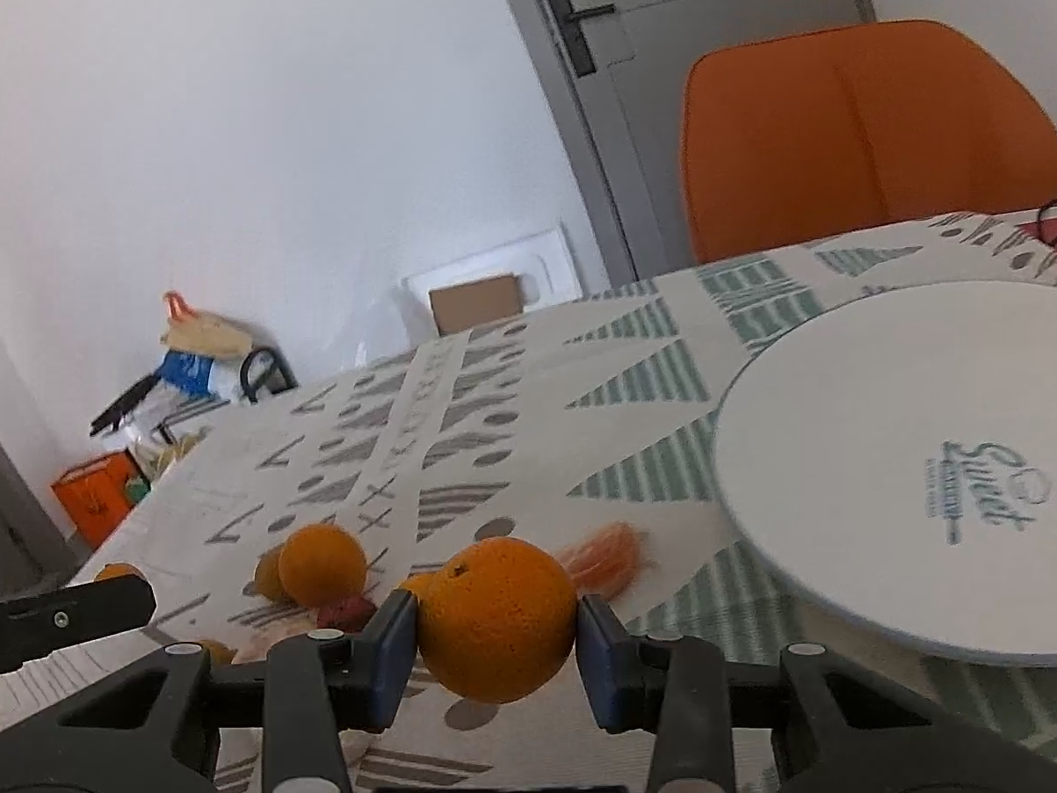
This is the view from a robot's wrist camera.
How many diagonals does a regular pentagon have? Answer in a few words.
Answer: Five diagonals.
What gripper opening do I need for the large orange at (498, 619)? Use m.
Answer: Roughly 0.033 m.
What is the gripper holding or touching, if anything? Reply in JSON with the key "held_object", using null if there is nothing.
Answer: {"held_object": "orange fruit"}
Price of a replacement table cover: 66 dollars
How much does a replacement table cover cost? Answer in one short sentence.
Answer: A replacement table cover costs 66 dollars.
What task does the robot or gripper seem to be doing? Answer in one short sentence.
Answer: It seems to be picking up fruit from the table, perhaps to put it on the plate.
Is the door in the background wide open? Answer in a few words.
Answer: No, it's shut.
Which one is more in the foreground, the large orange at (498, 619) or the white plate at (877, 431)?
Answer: It's the large orange.
